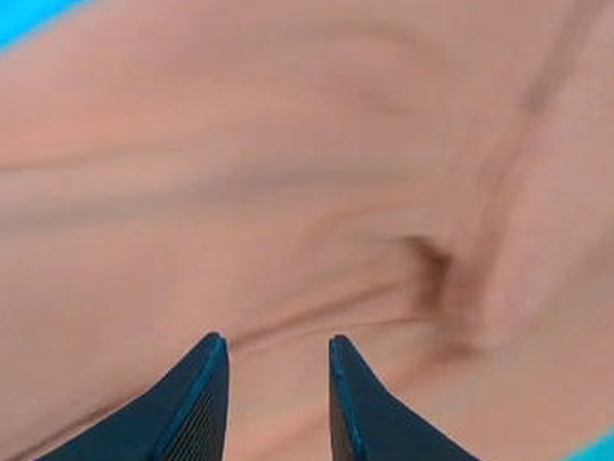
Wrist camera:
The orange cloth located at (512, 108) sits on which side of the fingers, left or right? right
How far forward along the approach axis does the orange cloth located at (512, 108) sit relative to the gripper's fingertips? about 0.112 m
